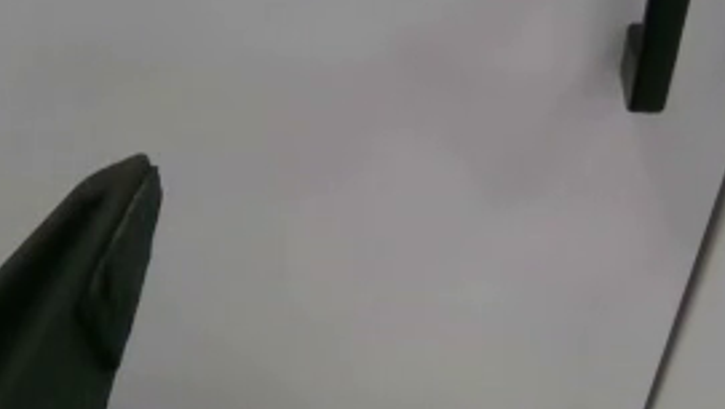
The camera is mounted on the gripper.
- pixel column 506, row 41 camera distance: 0.294 meters
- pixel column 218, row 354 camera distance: 0.451 meters
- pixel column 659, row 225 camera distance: 0.359 meters
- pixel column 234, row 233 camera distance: 0.380 meters
